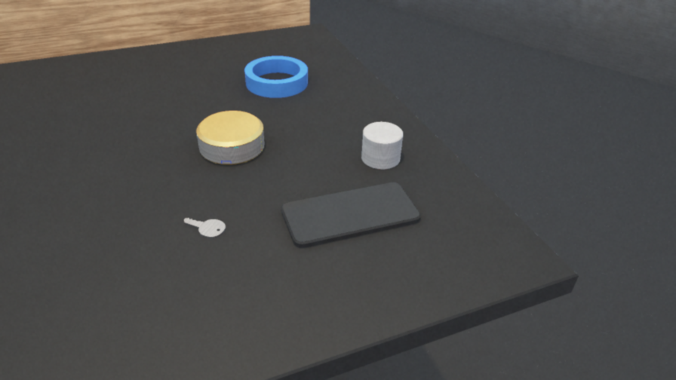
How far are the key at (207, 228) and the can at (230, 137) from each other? Roughly 0.137m.
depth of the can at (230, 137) Looks like 0.667m.
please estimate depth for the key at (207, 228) Its depth is about 0.581m.
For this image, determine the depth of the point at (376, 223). It's 0.587m away.
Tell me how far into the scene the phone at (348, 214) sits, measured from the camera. Maybe 0.598m.
